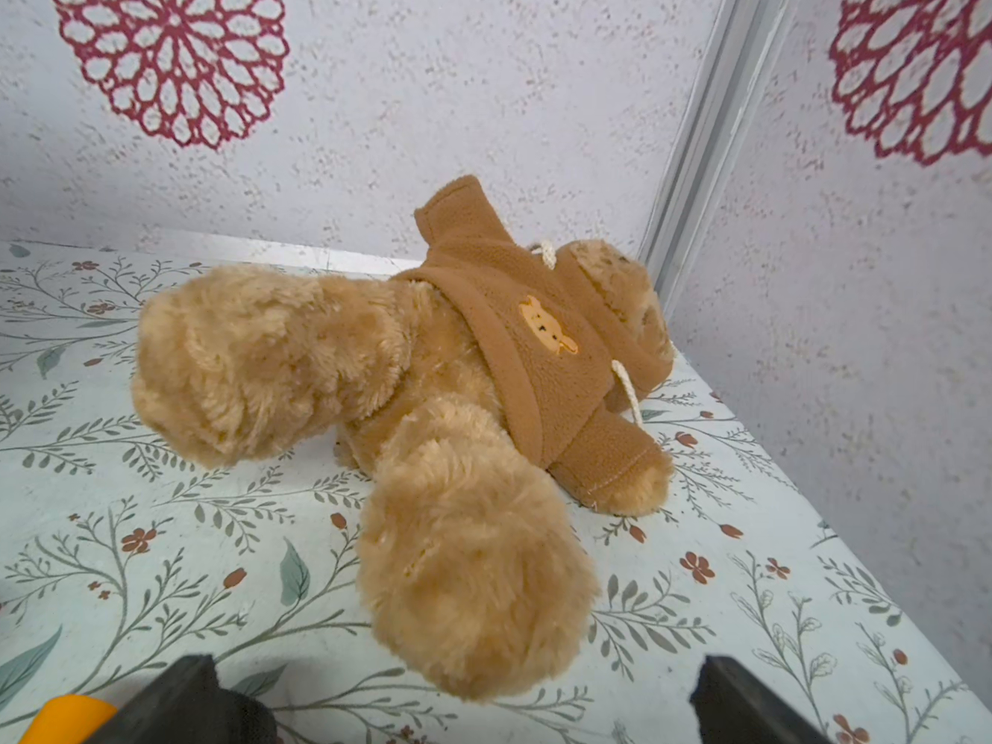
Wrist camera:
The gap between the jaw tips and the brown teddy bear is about 0.149 meters.
